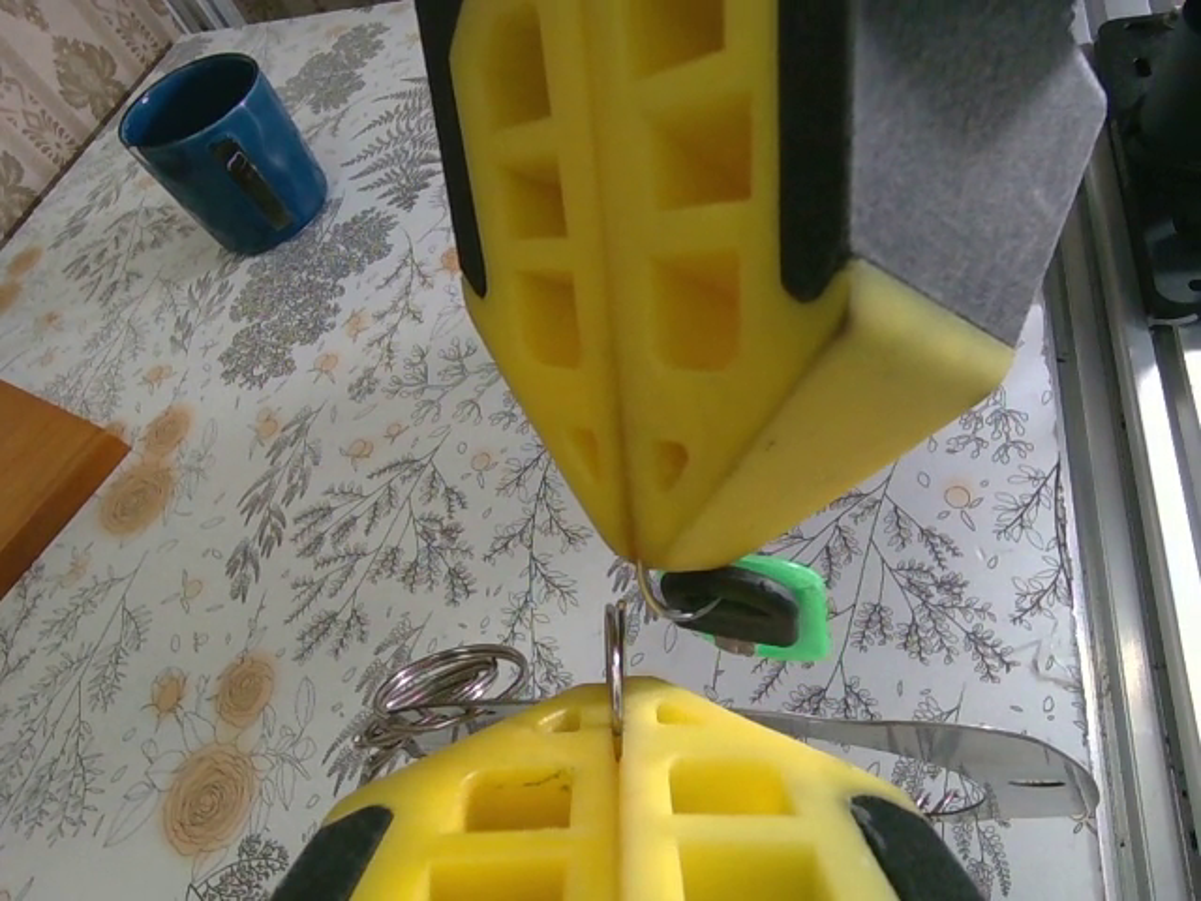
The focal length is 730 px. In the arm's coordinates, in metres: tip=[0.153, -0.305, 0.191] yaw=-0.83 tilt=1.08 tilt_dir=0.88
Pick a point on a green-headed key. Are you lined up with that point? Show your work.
Green-headed key: pixel (760, 605)
Going straight down, the gripper lands at: (753, 863)
Offset right in the image: about 0.020 m
Offset up in the image: about 0.007 m
Image right, in the arm's axes = (cos(yaw), sin(yaw)) = (cos(-0.83), sin(-0.83)) = (0.675, -0.738)
Image up, in the arm's axes = (-sin(yaw), cos(yaw)) = (0.738, 0.675)
Move = offset right * image right + offset up * image up = 0.020 * (0.675, -0.738) + 0.007 * (0.738, 0.675) = (0.019, -0.010) m
Goal = tip + move = (0.153, -0.305) + (0.019, -0.010) = (0.172, -0.315) m
Length of the move = sqrt(0.019^2 + (-0.010)^2) = 0.021 m
Lined up (within 0.02 m)? 0.021 >= 0.02, so no
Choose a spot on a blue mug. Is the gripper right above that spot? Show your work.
Blue mug: pixel (222, 151)
Going straight down, the gripper lands at: (753, 863)
Offset right in the image: about -0.241 m
Offset up in the image: about 0.342 m
Image right, in the arm's axes = (cos(yaw), sin(yaw)) = (cos(-0.83), sin(-0.83)) = (0.675, -0.738)
Image up, in the arm's axes = (-sin(yaw), cos(yaw)) = (0.738, 0.675)
Move = offset right * image right + offset up * image up = -0.241 * (0.675, -0.738) + 0.342 * (0.738, 0.675) = (0.090, 0.409) m
Goal = tip + move = (0.153, -0.305) + (0.090, 0.409) = (0.243, 0.104) m
Length of the move = sqrt(0.090^2 + 0.409^2) = 0.419 m
Lined up (within 0.02 m)? 0.419 >= 0.02, so no
